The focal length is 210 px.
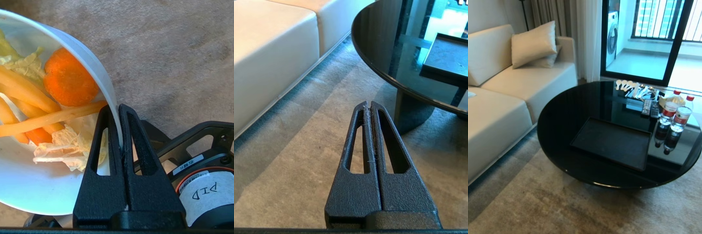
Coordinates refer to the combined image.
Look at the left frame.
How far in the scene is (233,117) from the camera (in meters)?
0.784

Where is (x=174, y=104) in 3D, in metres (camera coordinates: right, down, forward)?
(0.208, -0.043, 0.775)

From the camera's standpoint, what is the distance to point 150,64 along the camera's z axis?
0.722 m

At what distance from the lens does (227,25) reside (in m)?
0.670

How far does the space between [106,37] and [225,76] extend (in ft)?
1.378

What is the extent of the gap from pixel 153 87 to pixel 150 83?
0.016 m

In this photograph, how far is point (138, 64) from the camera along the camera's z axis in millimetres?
723

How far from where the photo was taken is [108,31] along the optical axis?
686mm

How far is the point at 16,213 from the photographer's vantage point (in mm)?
1030

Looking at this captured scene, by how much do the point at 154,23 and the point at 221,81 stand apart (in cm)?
30.1

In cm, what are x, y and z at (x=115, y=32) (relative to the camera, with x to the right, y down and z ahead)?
(-0.7, -27.7, 68.6)

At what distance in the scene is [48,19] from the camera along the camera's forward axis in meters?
0.678

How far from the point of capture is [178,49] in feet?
2.299

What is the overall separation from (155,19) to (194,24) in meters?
0.123
